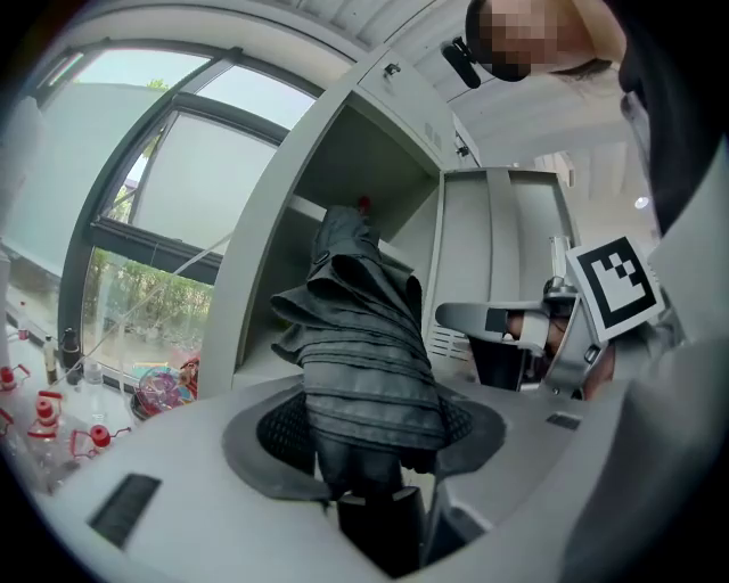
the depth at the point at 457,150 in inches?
15.2 inches or so.
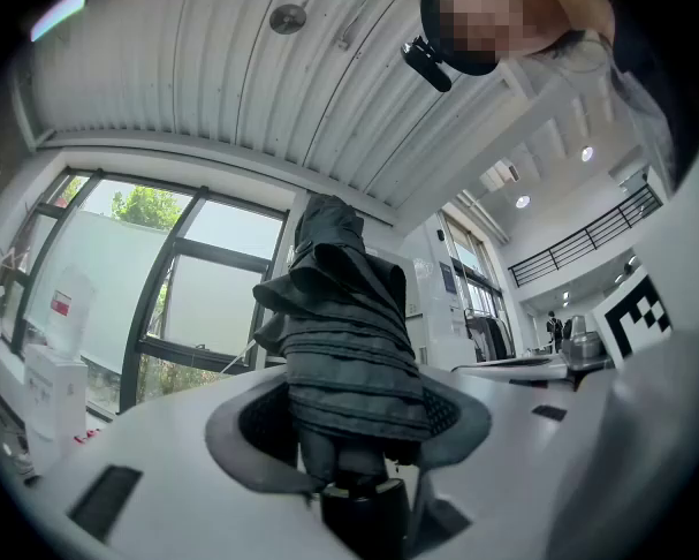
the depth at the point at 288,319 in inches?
4.0 inches or so.
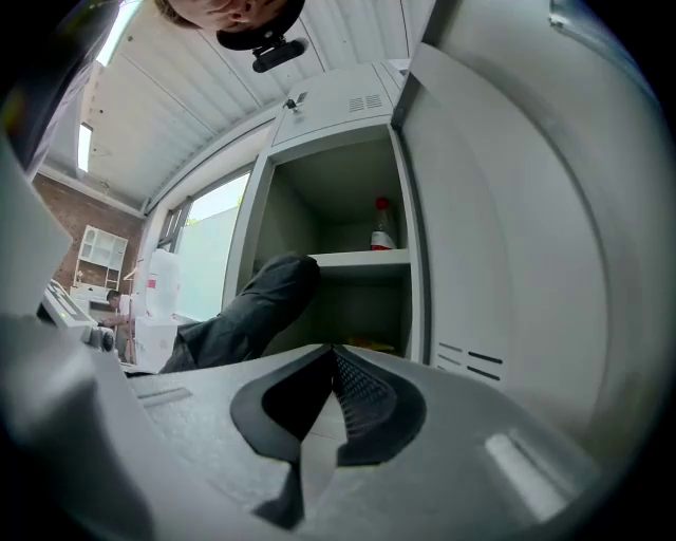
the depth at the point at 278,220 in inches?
14.2 inches or so.
